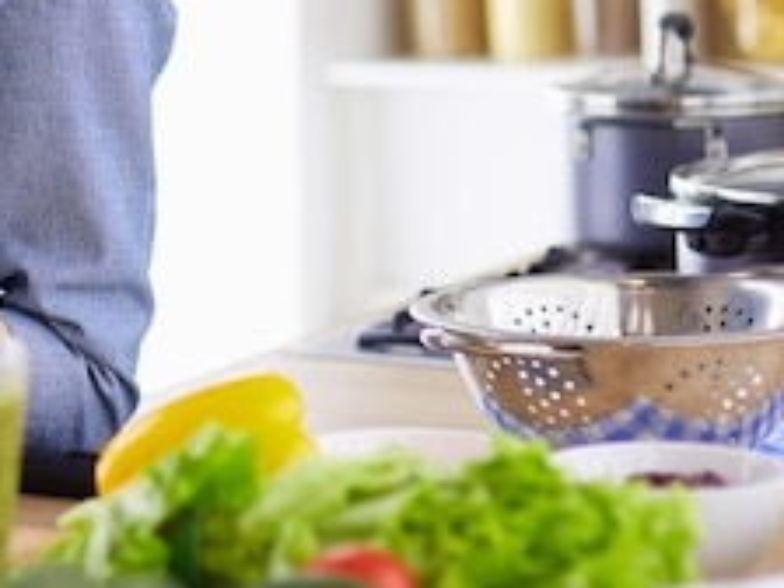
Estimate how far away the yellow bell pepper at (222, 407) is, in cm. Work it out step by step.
Opposite edges: (96, 466), (312, 440)
Real size ≈ 12.7 cm
Size in the image = √((312 - 96)² + (466 - 440)²) = 218 px
Focal length ≈ 2990 px
Depth = focal length · real size / size in the image = 2990 · 12.7 / 218 = 174.2 cm
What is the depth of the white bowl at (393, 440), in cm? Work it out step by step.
Opposite edges: (316, 439), (490, 449)
Real size ≈ 10.4 cm
Size in the image = √((490 - 316)² + (449 - 439)²) = 174 px
Depth = focal length · real size / size in the image = 2990 · 10.4 / 174 = 178.7 cm
